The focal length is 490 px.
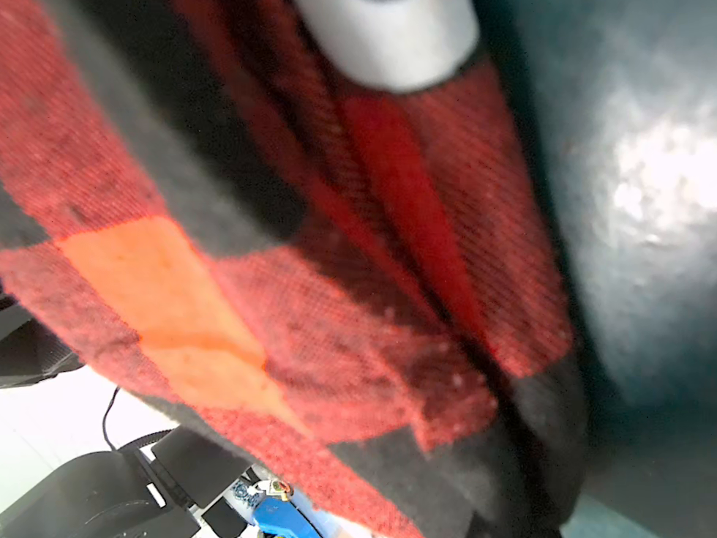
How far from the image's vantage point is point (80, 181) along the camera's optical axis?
8.0 cm

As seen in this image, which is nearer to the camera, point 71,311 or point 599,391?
point 599,391

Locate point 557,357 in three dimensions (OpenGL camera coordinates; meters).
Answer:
(0.027, -0.011, -0.063)

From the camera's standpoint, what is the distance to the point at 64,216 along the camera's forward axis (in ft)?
0.28

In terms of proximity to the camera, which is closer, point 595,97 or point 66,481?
point 595,97

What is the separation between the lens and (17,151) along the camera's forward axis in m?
0.08

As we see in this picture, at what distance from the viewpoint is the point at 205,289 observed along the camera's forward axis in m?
0.08

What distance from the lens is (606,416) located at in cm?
7.2

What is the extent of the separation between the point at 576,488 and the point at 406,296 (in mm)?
45

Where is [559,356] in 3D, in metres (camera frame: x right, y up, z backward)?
(0.027, -0.011, -0.063)

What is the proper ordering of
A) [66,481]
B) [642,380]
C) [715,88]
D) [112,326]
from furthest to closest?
[66,481] > [112,326] > [642,380] > [715,88]

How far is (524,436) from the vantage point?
7.2 cm

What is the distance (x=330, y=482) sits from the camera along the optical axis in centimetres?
9.8

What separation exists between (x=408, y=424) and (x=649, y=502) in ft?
0.15

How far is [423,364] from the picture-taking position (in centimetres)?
6.6

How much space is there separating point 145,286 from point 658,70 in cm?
7.9

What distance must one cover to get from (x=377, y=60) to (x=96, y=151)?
1.66 inches

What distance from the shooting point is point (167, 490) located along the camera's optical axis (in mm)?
423

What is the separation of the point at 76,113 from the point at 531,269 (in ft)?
0.20

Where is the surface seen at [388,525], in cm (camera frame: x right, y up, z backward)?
(0.7, -4.6, -9.9)

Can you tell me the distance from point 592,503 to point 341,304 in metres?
0.07

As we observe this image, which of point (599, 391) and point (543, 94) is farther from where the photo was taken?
point (599, 391)

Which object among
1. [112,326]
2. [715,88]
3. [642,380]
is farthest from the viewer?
[112,326]
